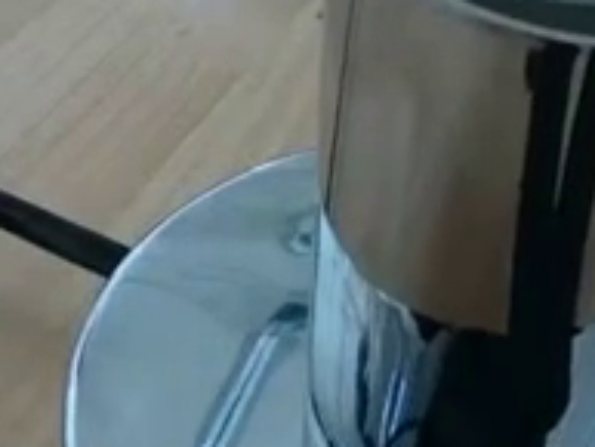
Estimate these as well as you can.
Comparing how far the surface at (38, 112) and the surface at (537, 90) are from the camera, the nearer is the surface at (537, 90).
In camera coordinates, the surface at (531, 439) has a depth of 11 centimeters.
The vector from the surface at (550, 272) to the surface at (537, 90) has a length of 2 centimeters.
